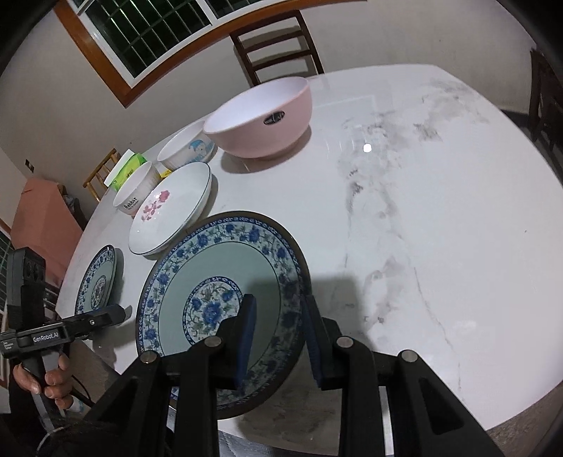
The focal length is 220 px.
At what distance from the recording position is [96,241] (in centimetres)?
45.7

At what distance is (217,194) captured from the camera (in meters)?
0.288

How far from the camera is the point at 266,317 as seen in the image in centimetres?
15.9

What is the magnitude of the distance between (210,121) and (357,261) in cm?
26.3

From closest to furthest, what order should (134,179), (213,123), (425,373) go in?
(425,373) < (213,123) < (134,179)

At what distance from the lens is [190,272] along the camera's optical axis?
8.57 inches

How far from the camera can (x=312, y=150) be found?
0.260 metres

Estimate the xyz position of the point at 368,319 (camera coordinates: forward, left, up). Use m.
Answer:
(0.138, -0.065, -0.054)

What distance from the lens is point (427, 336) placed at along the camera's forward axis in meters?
0.113

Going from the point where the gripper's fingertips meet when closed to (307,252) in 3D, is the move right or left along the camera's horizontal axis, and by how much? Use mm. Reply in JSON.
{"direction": "right", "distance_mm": 24}

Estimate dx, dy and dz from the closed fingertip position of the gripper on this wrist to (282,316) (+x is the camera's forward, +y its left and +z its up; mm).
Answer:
(22, -2, -17)

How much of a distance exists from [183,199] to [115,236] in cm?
24.3

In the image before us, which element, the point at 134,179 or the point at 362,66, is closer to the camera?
the point at 134,179

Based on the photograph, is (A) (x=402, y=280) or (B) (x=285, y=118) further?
(B) (x=285, y=118)

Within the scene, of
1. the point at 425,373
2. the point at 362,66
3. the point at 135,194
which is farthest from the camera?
the point at 362,66

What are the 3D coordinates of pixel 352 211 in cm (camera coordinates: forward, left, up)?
(18.9, -6.9, 2.9)

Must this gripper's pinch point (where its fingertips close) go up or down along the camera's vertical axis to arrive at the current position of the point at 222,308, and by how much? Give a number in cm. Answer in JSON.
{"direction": "down", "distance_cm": 2.1}

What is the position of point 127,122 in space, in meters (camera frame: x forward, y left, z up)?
(1.049, 1.037, 0.833)

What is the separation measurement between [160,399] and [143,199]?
14.32 inches

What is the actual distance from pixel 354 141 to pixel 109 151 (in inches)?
72.77

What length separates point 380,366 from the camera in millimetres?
65

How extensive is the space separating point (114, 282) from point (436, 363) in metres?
0.439

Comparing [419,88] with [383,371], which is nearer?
[383,371]

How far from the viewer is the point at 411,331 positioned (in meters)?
0.120

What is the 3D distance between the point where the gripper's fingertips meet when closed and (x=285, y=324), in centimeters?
2.7

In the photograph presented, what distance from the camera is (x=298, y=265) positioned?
15.6 centimetres

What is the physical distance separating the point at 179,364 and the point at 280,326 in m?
0.090
